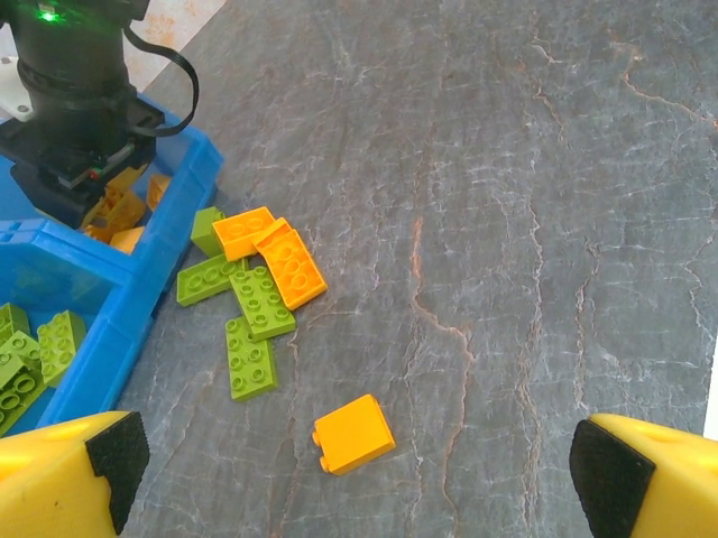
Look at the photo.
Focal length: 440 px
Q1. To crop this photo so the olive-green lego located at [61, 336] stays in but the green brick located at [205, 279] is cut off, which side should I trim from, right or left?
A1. Right.

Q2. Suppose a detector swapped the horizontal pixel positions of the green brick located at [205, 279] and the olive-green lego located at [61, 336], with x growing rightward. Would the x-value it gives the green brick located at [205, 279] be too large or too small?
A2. Too small.

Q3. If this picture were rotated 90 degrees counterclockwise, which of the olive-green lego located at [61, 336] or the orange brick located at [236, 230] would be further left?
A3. The orange brick.

